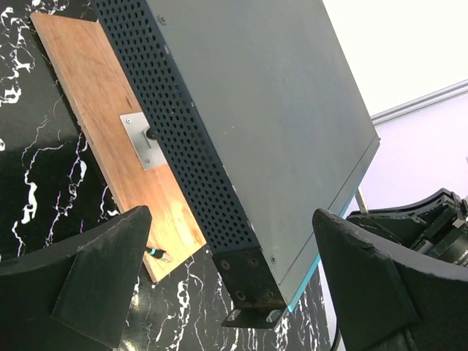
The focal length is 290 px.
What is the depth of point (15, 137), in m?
0.358
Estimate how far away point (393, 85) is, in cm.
91.6
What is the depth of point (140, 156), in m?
0.482
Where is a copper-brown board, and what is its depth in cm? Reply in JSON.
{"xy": [88, 69], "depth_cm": 45.2}
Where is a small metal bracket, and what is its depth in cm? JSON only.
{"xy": [148, 150], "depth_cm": 49.9}
